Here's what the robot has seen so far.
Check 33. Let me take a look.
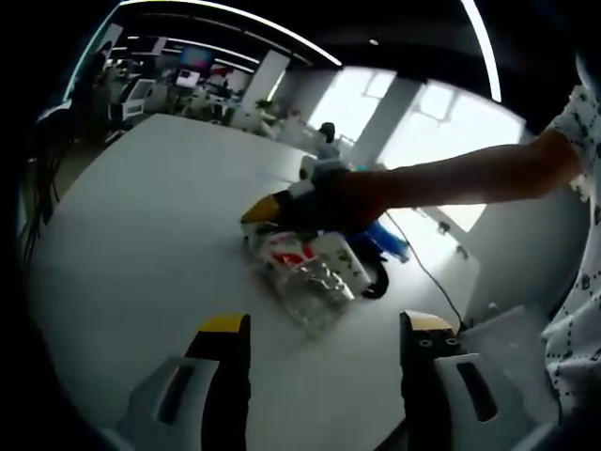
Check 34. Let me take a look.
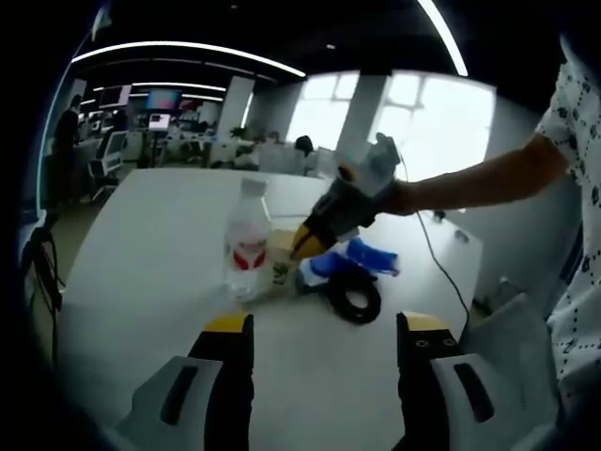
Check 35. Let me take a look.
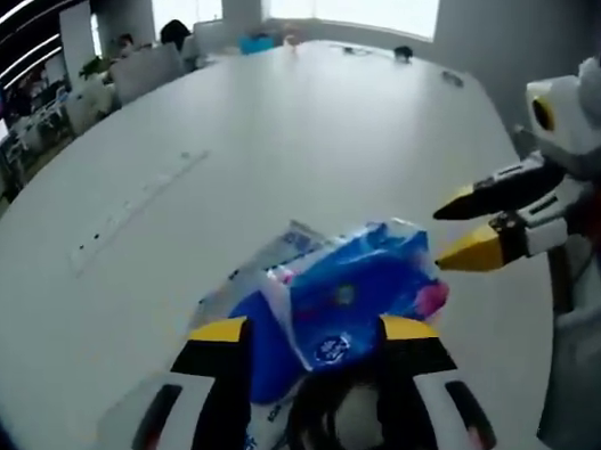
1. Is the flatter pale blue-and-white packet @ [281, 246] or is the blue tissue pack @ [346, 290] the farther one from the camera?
flatter pale blue-and-white packet
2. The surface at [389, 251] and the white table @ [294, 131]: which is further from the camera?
white table @ [294, 131]
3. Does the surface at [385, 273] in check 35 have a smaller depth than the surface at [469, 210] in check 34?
yes
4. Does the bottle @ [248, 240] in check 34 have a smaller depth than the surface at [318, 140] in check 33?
yes
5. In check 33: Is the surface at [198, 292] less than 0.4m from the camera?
yes
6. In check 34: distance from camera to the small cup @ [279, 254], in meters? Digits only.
0.28
